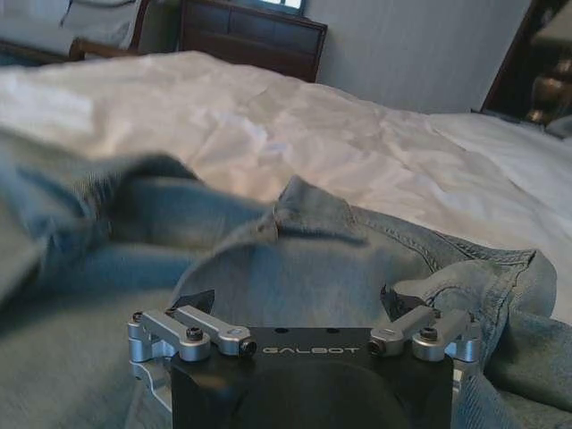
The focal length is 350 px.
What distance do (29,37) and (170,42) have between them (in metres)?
1.073

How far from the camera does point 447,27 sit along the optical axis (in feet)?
9.971

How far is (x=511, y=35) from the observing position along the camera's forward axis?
118.58 inches

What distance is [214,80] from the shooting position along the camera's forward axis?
3.589ft

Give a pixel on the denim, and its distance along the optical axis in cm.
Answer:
(314, 259), 29.9 cm

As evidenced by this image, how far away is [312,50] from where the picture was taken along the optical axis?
2811 mm

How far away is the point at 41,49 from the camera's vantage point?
9.149 ft

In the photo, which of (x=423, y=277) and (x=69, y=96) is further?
(x=69, y=96)

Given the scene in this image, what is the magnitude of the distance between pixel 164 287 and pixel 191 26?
3072mm

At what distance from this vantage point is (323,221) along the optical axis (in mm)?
332

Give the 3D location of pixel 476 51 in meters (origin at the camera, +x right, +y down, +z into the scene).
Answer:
(1.742, -1.484, 3.094)

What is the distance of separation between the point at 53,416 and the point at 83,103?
1.748 ft

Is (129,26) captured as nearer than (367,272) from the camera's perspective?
No

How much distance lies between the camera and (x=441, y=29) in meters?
3.052

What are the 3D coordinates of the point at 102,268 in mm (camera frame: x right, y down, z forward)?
(-140, 40, 271)

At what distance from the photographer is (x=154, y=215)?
0.327m

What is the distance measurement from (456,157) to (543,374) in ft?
2.049

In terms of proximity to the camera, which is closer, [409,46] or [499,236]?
[499,236]
